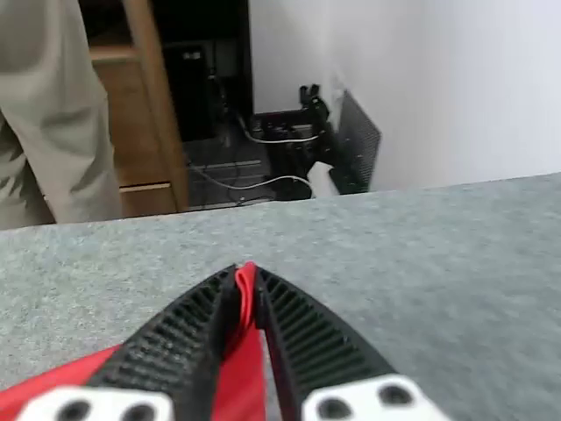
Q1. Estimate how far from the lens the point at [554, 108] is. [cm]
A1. 50.0

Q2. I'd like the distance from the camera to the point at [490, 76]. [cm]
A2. 59.8

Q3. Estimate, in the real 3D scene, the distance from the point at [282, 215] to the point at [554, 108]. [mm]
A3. 387

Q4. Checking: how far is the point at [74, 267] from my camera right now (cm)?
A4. 36.7

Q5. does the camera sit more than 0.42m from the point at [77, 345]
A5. nope

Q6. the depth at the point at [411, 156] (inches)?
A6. 32.8

